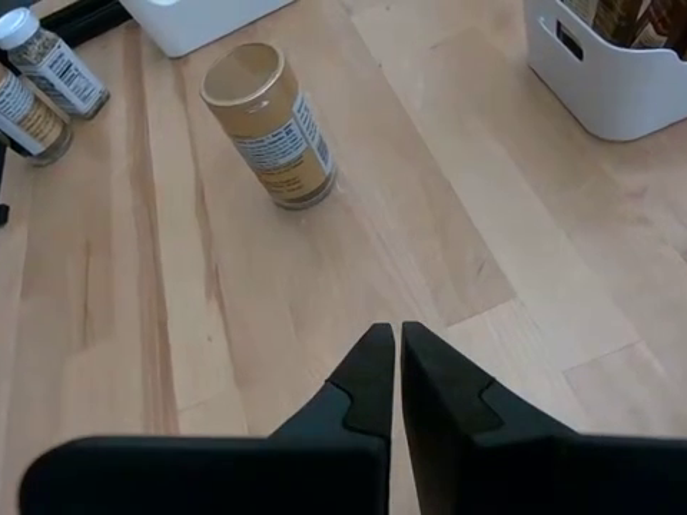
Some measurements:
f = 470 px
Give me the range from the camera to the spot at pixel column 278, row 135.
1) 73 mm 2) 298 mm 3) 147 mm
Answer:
2)
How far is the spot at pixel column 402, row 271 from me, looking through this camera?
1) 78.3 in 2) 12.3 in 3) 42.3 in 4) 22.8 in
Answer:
2)
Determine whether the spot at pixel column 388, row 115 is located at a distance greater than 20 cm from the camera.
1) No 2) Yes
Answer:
2)
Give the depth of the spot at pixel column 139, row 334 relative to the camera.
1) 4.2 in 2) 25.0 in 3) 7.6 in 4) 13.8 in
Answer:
4)
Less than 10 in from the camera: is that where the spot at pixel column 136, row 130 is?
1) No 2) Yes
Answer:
1)
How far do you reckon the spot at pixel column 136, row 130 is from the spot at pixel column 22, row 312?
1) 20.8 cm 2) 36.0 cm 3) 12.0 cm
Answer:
1)
